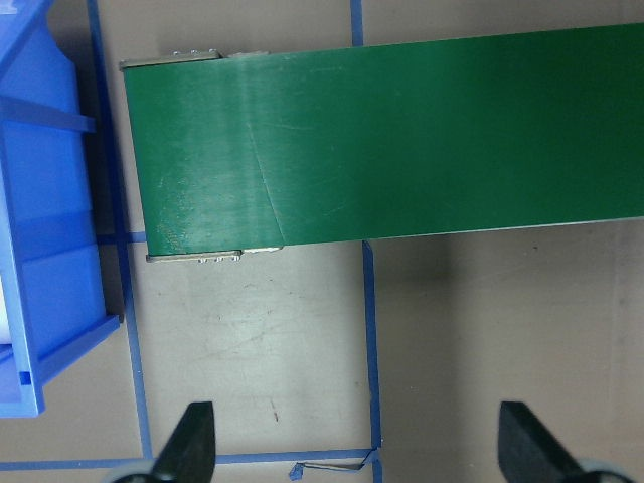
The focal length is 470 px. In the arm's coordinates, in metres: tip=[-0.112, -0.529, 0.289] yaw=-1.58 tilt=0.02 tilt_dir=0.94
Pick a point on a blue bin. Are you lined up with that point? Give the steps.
Blue bin: pixel (52, 304)
Going straight down, the gripper lands at: (345, 271)
Gap right in the image ≈ -0.237 m
Gap up in the image ≈ -0.009 m
Image right, in the arm's axes = (cos(yaw), sin(yaw)) = (cos(-1.58), sin(-1.58)) = (-0.009, -1.000)
Image up, in the arm's axes = (-sin(yaw), cos(yaw)) = (1.000, -0.009)
Move = gap right * image right + gap up * image up = -0.237 * (-0.009, -1.000) + (-0.009) * (1.000, -0.009) = (-0.007, 0.237) m
Target = tip + move = (-0.112, -0.529) + (-0.007, 0.237) = (-0.119, -0.292) m
Distance to move = sqrt((-0.007)^2 + 0.237^2) = 0.237 m
Lined up (within 0.02 m)? 0.237 >= 0.02, so no
